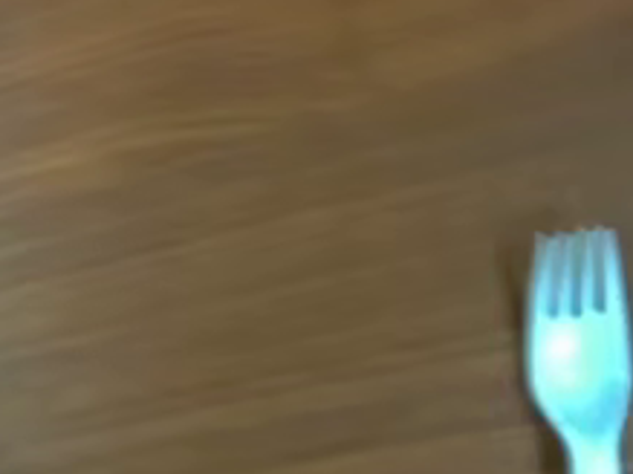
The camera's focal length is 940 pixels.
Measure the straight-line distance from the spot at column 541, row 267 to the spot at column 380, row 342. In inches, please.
1.9 in
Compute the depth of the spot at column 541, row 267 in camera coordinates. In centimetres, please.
26.2 cm
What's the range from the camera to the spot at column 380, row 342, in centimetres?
26.2 cm
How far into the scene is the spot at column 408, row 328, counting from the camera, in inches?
10.3 in
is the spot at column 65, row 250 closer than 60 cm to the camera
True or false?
true
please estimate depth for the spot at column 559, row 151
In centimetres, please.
26.3 cm
